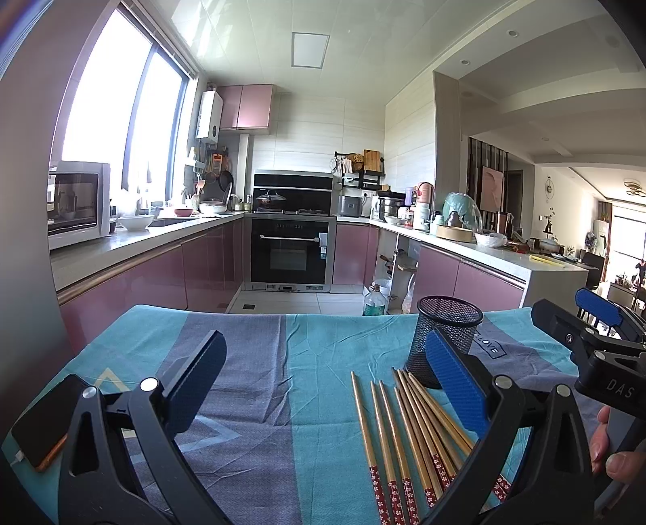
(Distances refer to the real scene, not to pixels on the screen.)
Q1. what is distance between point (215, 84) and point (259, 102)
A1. About 0.57 metres

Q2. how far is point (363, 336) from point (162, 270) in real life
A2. About 0.77 metres

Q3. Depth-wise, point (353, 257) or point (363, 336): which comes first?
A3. Point (363, 336)

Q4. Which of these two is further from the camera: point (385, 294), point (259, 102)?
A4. Point (259, 102)

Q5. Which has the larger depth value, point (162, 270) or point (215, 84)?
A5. Point (215, 84)

